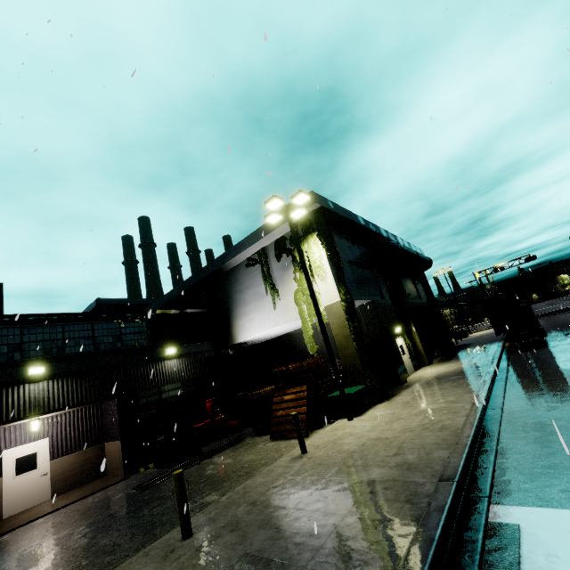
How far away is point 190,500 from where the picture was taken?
8031 mm

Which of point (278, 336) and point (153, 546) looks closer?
point (153, 546)

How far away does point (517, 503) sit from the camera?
446cm

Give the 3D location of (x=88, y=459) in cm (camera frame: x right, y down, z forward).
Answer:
(-943, 836, 1368)

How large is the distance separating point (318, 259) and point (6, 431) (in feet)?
51.2

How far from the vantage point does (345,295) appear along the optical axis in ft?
46.5

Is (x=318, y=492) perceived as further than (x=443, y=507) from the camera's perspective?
Yes

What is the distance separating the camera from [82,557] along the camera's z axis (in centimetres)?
638

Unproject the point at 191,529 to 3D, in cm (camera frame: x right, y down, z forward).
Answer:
(-189, 491, 572)

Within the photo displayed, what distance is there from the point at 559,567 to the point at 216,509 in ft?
20.0

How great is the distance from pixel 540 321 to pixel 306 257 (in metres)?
35.5

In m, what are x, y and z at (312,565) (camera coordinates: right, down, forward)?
(0.38, 3.90, 3.96)

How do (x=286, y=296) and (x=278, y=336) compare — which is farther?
(x=278, y=336)

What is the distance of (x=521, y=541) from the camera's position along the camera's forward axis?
374cm

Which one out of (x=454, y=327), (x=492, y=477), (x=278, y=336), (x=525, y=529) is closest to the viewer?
(x=525, y=529)

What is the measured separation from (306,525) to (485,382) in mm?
9765

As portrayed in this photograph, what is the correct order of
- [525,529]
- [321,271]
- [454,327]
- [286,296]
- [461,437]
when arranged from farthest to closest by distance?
[454,327], [286,296], [321,271], [461,437], [525,529]

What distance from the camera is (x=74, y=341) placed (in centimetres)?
1344

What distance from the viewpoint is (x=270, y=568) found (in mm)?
4137

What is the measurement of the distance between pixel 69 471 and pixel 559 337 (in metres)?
29.1

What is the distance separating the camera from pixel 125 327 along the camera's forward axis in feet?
50.4

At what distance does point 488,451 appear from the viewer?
20.3 feet

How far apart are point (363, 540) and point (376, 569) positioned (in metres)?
0.62
